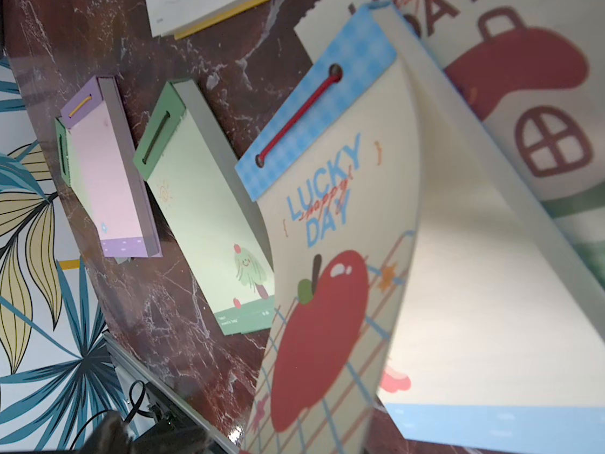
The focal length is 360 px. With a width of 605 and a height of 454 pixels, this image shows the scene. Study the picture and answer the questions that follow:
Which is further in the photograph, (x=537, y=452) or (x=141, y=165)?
(x=141, y=165)

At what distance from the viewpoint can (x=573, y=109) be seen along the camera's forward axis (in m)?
0.114

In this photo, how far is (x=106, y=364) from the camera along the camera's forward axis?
67.1 centimetres

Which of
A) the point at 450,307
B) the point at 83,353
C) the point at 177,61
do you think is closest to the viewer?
the point at 450,307

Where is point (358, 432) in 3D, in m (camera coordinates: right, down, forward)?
(0.010, 0.040, 0.081)

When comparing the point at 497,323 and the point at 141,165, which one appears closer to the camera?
the point at 497,323

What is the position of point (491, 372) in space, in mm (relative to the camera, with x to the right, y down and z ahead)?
(62, 46, 144)

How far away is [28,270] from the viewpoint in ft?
1.824

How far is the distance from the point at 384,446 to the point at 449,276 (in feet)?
0.403

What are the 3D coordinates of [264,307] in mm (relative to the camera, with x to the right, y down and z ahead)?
(-25, 45, 217)

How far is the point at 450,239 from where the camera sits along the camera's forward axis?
134mm

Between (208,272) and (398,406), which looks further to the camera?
(208,272)

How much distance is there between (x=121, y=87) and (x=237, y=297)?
0.600ft

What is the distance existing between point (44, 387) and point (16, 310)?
0.149 meters

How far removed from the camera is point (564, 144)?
11.8cm

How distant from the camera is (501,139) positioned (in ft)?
0.415

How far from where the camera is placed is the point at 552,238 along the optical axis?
124 millimetres

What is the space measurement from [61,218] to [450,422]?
0.667 m

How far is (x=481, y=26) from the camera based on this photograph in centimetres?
11.8

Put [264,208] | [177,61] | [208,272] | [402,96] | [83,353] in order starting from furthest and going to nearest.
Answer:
[83,353] > [208,272] > [177,61] > [264,208] > [402,96]

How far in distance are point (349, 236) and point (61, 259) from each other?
660 millimetres

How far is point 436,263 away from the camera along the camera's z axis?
0.140m

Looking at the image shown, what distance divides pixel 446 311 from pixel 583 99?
7.0 centimetres
